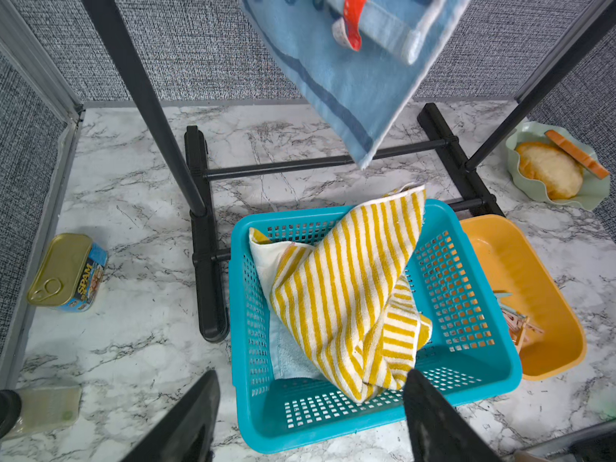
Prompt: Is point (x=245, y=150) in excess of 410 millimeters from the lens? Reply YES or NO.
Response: YES.

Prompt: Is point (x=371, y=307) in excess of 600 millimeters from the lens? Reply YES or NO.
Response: NO.

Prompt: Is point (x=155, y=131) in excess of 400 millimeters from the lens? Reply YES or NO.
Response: NO.

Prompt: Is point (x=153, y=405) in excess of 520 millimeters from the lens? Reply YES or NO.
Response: NO.

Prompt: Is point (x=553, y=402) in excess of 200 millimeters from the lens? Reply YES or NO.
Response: YES.

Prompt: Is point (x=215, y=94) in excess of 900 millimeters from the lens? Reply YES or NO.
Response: NO.

